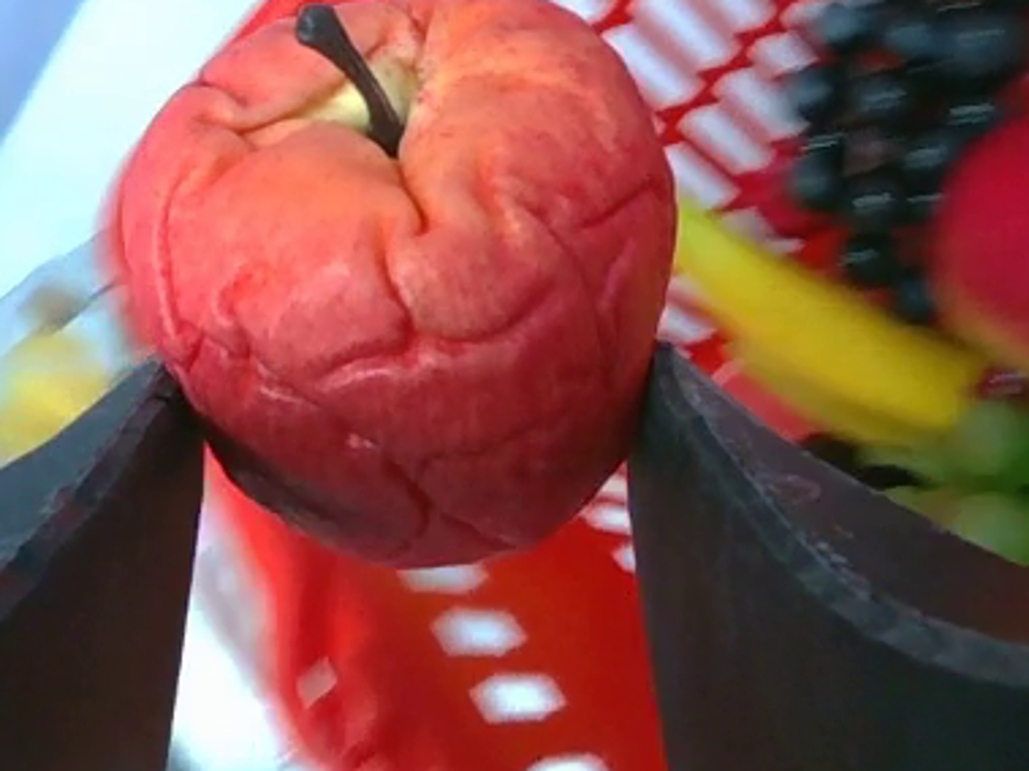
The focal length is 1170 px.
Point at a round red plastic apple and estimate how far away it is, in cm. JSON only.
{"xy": [405, 264], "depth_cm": 11.2}
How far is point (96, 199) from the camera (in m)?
0.709
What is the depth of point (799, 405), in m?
0.345
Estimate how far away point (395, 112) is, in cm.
12.5
